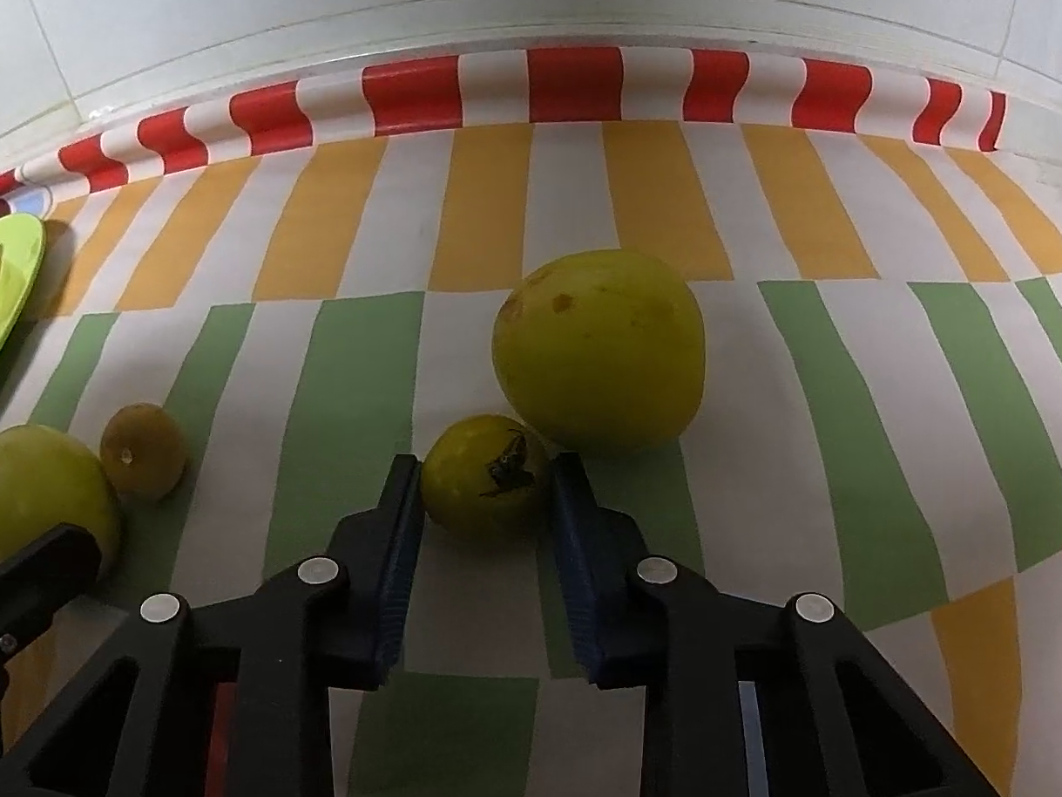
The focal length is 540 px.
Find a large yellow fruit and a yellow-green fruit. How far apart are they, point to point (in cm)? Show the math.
Large yellow fruit: pixel (34, 478), depth ≈ 9.7 cm
Yellow-green fruit: pixel (600, 336), depth ≈ 10.1 cm
Difference across the image ≈ 14.2 cm
Depth difference = 10.1 − 9.7 = 0.4 cm
Distance = √(difference across the image² + depth difference²) = √(14.2² + 0.4²) = 14.2 cm
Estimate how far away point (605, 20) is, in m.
0.220
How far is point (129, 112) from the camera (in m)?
0.244
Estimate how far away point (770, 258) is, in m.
0.172
